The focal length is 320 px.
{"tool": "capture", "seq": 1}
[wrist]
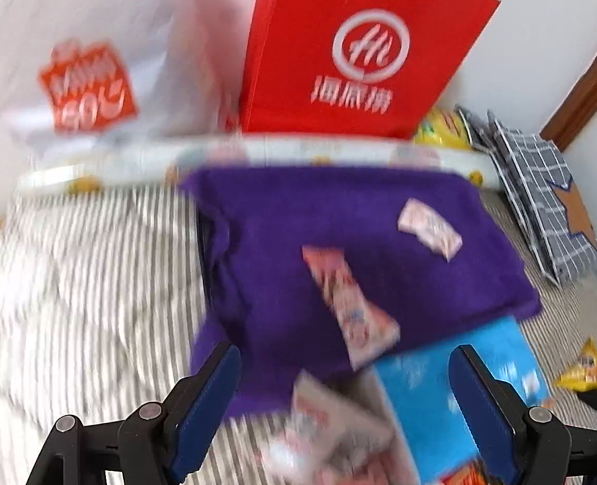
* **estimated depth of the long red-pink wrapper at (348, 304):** 9.0 in
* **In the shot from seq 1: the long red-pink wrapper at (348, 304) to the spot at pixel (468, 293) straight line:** 6.4 in
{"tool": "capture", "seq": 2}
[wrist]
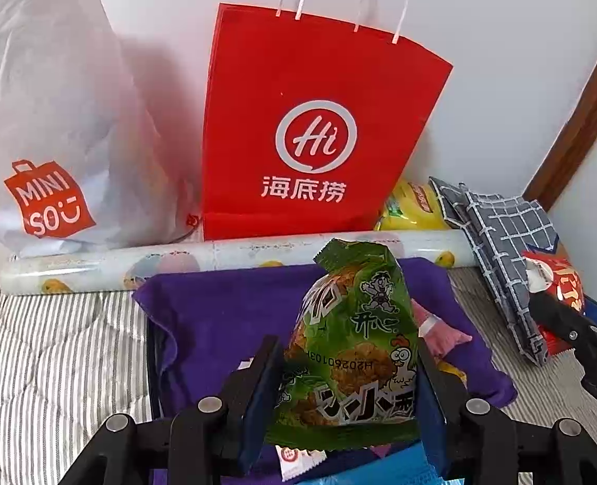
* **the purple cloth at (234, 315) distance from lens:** 12.6 in
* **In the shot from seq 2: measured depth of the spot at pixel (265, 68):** 10.0 in
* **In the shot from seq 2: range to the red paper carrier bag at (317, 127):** 12.1 in
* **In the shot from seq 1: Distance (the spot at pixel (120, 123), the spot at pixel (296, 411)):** 11.3 in
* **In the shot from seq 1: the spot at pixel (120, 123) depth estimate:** 10.2 in
